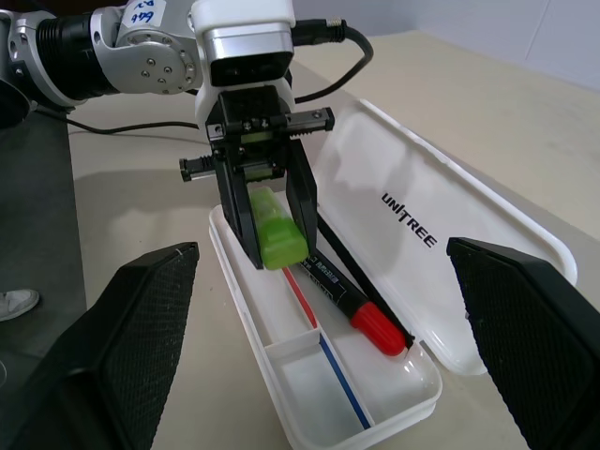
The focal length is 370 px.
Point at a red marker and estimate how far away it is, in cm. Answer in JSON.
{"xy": [361, 315], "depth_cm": 22.4}
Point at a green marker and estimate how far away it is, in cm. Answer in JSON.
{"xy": [276, 234], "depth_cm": 19.5}
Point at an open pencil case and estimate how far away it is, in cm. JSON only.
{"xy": [374, 413], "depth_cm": 19.7}
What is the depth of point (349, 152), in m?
0.28
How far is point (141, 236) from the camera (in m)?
0.31
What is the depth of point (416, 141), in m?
0.24
